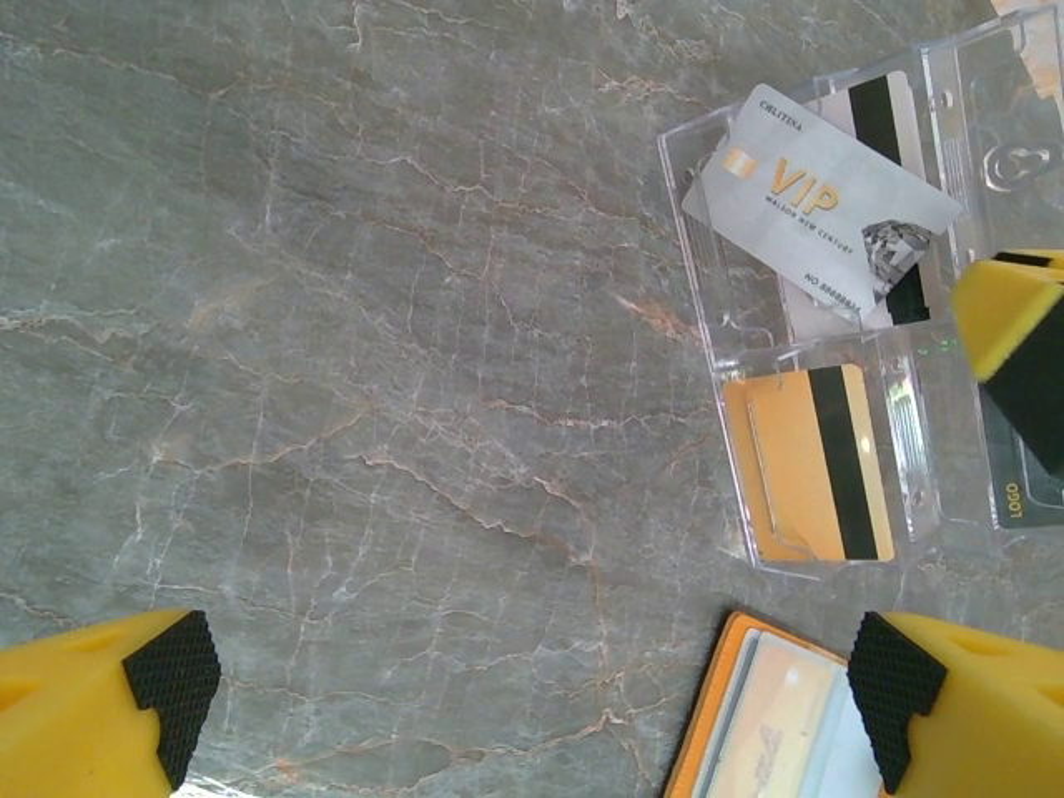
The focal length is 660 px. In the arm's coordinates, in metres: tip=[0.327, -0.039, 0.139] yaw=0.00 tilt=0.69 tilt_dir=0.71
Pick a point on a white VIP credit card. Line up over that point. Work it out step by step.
White VIP credit card: at (823, 197)
Spot straight below the gripper: (317, 506)
Gap right in the picture ≈ 0.175 m
Gap up in the picture ≈ 0.106 m
Picture right, in the arm's axes = (cos(yaw), sin(yaw)) = (cos(0.00), sin(0.00)) = (1.000, 0.000)
Picture up, in the arm's axes = (-sin(yaw), cos(yaw)) = (0.000, 1.000)
Move = gap right · picture right + gap up · picture up = 0.175 · (1.000, 0.000) + 0.106 · (0.000, 1.000) = (0.175, 0.106) m
New position = tip + move = (0.327, -0.039) + (0.175, 0.106) = (0.502, 0.067) m
Distance to move = √(0.175² + 0.106²) = 0.205 m
Lined up to begin with (within 0.02 m)? 0.205 ≥ 0.02, so no
